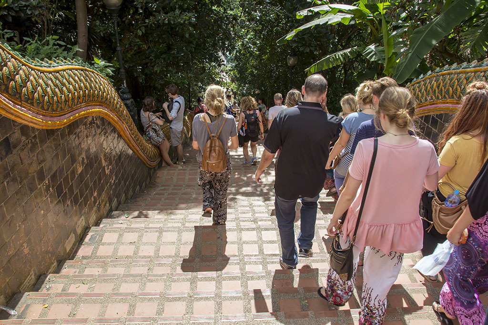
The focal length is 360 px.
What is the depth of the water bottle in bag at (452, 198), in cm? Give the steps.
Endpoints: (454, 190), (454, 207)
Physical span ≈ 12.2 cm
Span in the image = 207 − 190 = 17 px
Depth = focal length × physical span / span in the image = 360 × 12.2 / 17 = 258.4 cm
